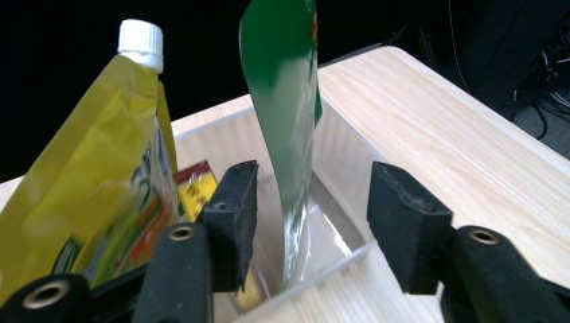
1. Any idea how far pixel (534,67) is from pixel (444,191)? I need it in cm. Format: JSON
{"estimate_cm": 117.5}
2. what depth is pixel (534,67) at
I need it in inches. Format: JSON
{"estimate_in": 43.2}
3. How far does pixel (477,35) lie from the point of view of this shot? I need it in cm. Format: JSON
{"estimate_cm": 107.2}
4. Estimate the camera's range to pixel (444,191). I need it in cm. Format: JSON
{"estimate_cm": 30.5}
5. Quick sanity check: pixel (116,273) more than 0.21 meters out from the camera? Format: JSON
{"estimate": false}
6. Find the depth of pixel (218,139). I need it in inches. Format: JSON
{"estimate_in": 10.6}
